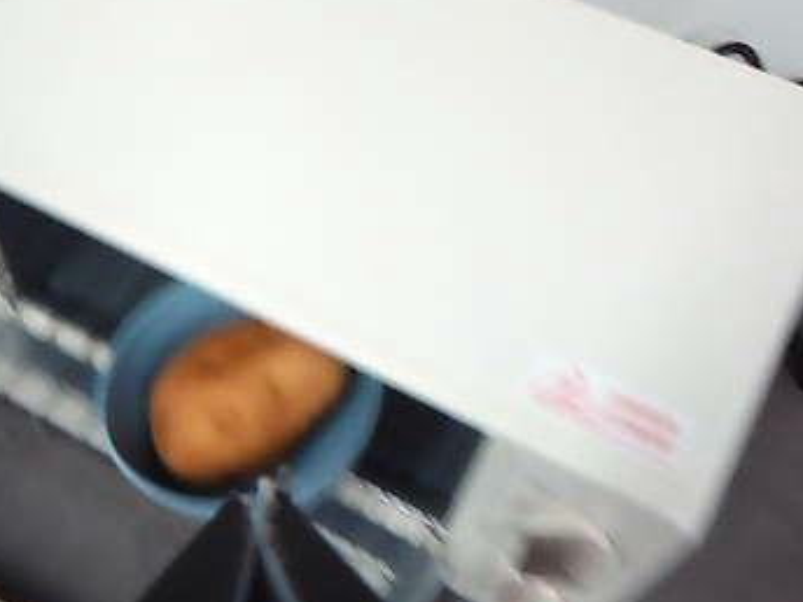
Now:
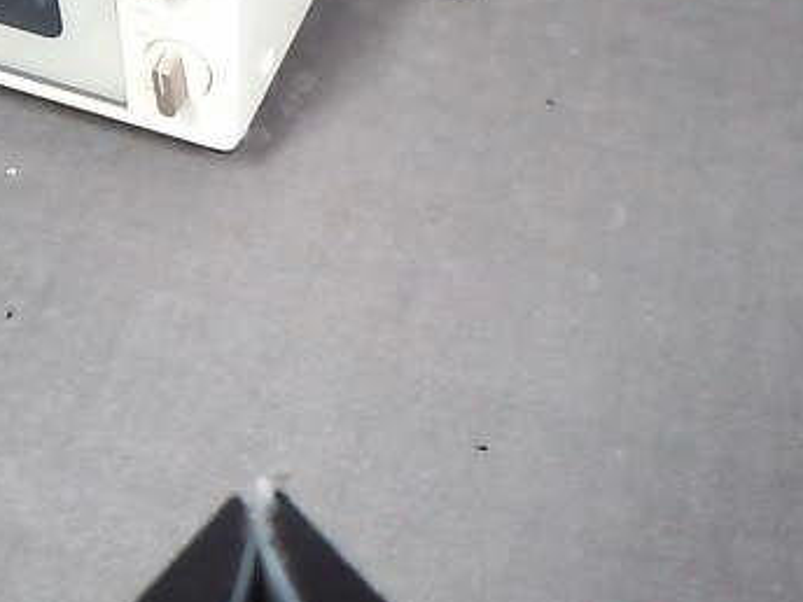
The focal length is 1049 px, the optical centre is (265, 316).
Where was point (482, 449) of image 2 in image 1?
out of view
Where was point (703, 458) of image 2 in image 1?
out of view
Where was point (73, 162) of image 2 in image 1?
out of view
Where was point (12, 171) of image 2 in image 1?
out of view
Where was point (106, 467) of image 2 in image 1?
out of view
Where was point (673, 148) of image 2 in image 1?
out of view
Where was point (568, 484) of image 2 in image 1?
out of view
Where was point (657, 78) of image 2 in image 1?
out of view
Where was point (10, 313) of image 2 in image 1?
out of view
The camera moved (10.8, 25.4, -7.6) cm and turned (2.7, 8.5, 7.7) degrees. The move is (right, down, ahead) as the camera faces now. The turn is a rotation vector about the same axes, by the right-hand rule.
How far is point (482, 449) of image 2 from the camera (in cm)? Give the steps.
In image 1: out of view, so can't triangulate
Depth ~ 51.2 cm
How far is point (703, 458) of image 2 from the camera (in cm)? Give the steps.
In image 1: out of view, so can't triangulate
Depth ~ 51.1 cm
